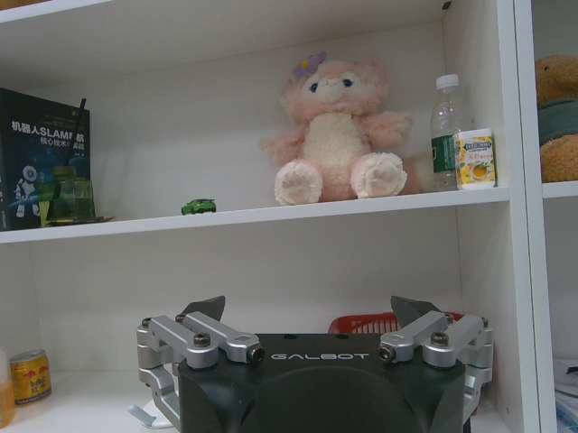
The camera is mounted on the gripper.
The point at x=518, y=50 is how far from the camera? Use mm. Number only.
431
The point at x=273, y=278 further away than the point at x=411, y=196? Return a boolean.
true
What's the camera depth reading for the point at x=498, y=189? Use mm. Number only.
441
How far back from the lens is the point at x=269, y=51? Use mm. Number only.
717
